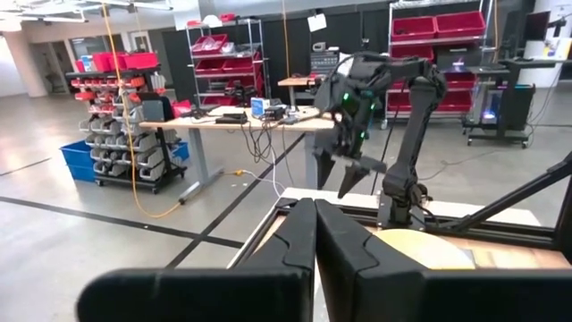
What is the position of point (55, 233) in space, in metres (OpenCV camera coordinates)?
(-1.953, 0.589, 2.402)

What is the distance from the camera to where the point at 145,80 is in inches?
107.56

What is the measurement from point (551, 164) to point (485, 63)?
1433mm

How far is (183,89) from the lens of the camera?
5.46 meters

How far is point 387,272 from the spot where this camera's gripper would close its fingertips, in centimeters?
5.4

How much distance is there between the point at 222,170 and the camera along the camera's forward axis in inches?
135.06

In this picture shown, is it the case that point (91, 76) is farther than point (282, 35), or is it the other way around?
point (282, 35)

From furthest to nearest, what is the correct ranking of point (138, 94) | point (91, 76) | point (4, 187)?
point (4, 187) > point (91, 76) > point (138, 94)

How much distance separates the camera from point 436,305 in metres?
0.04

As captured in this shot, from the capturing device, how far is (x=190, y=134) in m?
2.93

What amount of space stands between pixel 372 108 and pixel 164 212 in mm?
2495

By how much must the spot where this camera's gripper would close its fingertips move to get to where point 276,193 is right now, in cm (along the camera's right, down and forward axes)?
(-12.5, 27.4, 273.4)

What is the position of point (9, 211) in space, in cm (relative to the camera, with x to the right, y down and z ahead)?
(-272.1, 46.6, 279.4)

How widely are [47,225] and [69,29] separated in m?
4.25

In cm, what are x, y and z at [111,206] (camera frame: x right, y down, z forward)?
(-172.5, 41.3, 279.6)

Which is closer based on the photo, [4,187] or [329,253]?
[329,253]

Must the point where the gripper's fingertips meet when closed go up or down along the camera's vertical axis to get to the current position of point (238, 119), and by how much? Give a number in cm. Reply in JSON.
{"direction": "up", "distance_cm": 37.8}

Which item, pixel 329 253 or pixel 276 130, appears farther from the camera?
pixel 276 130

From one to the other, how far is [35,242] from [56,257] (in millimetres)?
369

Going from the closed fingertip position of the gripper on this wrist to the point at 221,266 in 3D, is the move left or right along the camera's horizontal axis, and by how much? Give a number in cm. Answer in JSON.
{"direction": "left", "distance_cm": 46.2}

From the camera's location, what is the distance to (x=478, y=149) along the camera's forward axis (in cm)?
339.7

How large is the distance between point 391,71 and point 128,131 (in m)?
2.74

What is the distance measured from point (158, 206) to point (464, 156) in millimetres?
3294

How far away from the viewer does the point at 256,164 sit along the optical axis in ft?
11.57

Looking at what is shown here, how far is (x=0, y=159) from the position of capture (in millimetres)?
3966

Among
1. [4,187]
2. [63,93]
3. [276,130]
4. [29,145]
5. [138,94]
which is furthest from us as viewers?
[63,93]

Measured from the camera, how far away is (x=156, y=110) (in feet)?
8.46
